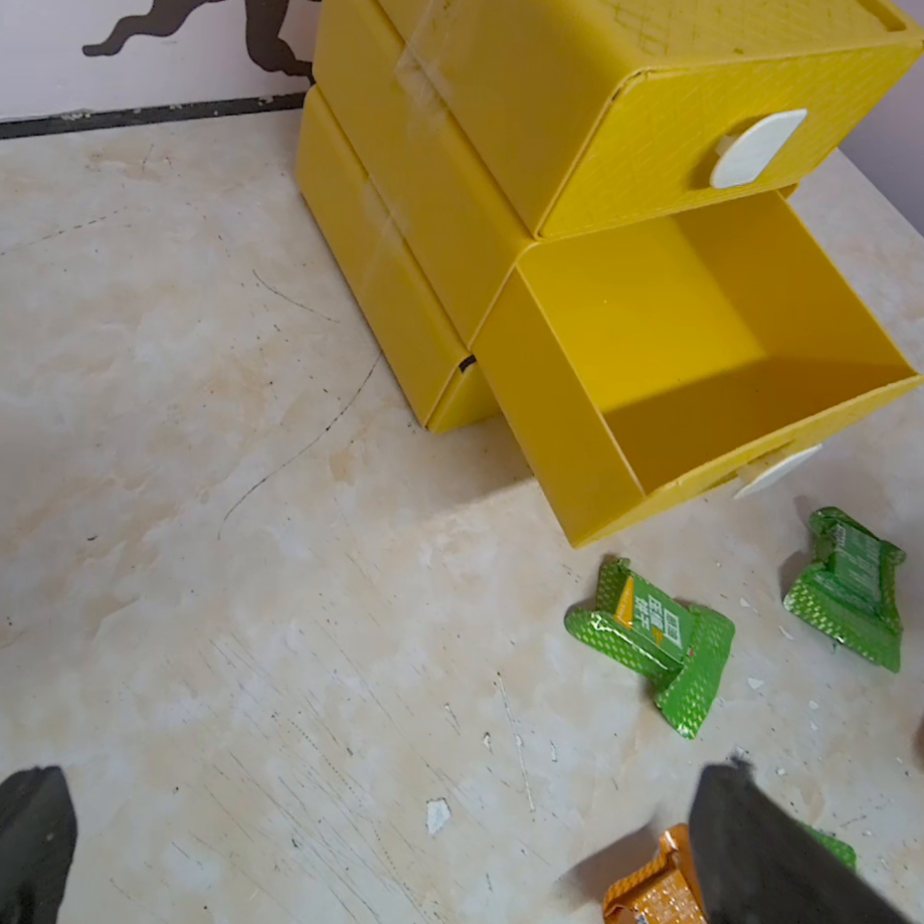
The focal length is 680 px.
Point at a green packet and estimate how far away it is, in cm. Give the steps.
Pixel: (670, 638)
Edge pixels: (596, 597), (718, 685)
Apparent size = √((718 - 596)² + (685 - 597)²) = 150 px
Physical size ≈ 7.6 cm
Depth = focal length × physical size / apparent size = 680 × 7.6 / 150 = 34.5 cm
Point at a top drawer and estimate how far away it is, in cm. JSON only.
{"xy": [622, 10], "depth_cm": 23.7}
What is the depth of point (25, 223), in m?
0.403
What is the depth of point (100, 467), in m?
0.343
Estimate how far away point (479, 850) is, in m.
0.300
